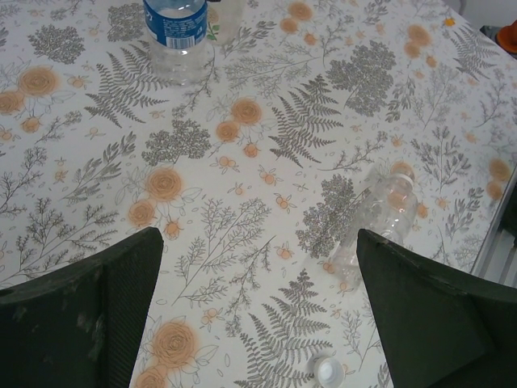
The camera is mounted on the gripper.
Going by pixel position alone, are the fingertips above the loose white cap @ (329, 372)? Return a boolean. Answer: True.
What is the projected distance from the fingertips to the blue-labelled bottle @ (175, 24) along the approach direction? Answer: 25 cm.
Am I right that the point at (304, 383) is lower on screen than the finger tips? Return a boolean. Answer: True.
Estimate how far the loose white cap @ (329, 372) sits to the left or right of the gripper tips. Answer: Right: 8 cm.
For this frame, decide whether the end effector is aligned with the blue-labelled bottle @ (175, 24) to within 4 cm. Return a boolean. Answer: False
